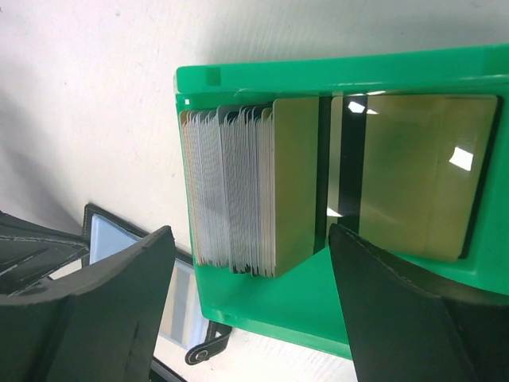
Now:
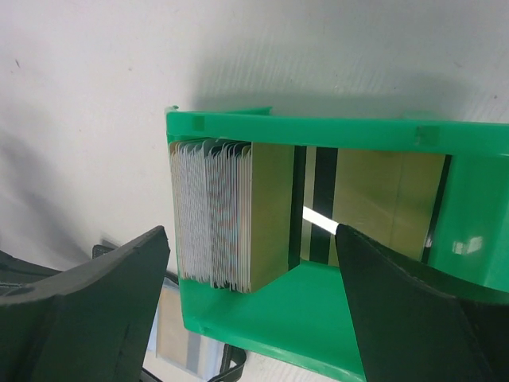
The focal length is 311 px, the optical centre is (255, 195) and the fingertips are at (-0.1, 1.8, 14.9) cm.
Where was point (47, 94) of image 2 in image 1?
[29, 42]
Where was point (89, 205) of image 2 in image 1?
[76, 166]
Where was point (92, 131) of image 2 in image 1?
[78, 84]
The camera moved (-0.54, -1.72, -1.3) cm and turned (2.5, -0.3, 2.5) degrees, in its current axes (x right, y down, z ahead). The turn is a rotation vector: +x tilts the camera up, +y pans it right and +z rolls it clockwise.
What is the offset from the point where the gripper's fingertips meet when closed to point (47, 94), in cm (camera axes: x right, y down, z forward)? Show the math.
In image 1: (29, 42)
Lens distortion: small
With the camera's turn undone = (29, 42) rotated by (-2.5, 0.3, -2.5) degrees = (30, 69)
Disparity in y = 69 - 94 = -25 px
Pixels from centre = 69 - 195 = -126 px
Depth = (focal length * move down - pixels from centre * move ahead) / disparity = (311 * (-1.72) - (-126) * (-1.3)) / (-25) = (-534.92 - 163.8) / (-25) = -698.72 / (-25) = 27.9 cm
Right of the camera ≈ -18.9 cm
Down from the camera ≈ -9.2 cm
Offset = (right, down, depth) - fingertips = (-18.9, -9.2, 27.9) - (-0.1, 1.8, 14.9) = (-18.8, -11.0, 13.0) cm
If I closed now, would that point be between the fingertips? no
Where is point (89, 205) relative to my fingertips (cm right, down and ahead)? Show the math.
In image 1: (76, 166)
Lens distortion: small
With the camera's turn undone = (76, 166) rotated by (-2.5, 0.3, -2.5) degrees = (78, 187)
Disparity in y = 187 - 205 = -18 px
Pixels from centre = 187 - 195 = -8 px
Depth = (focal length * move down - pixels from centre * move ahead) / disparity = (311 * (-1.72) - (-8) * (-1.3)) / (-18) = (-534.92 - 10.4) / (-18) = -545.32 / (-18) = 30.3 cm
Right of the camera = (x - centre x) * depth / focal length = (89 - 255) * 30.3 / 311 = -16.2 cm
Down from the camera = (y - centre y) * depth / focal length = (205 - 195) * 30.3 / 311 = 1.0 cm
Offset = (right, down, depth) - fingertips = (-16.2, 1.0, 30.3) - (-0.1, 1.8, 14.9) = (-16.1, -0.8, 15.4) cm
If I closed now, would that point be between the fingertips? no
